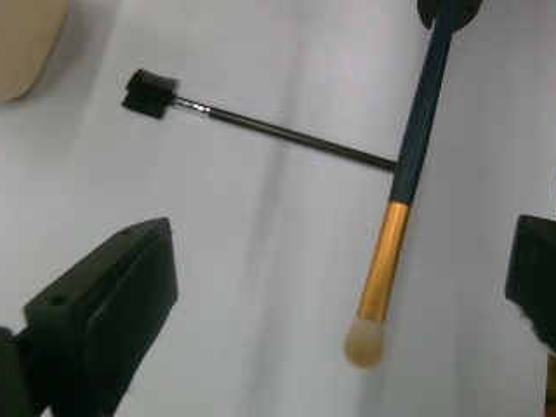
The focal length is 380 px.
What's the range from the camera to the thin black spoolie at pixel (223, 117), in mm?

207 mm.

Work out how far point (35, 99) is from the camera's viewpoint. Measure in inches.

8.5 in.

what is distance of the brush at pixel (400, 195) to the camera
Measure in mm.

112 mm.

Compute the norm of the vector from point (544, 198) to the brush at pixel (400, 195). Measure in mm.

133 mm.

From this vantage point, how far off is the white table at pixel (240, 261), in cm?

19.0 cm.

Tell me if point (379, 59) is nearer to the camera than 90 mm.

No.

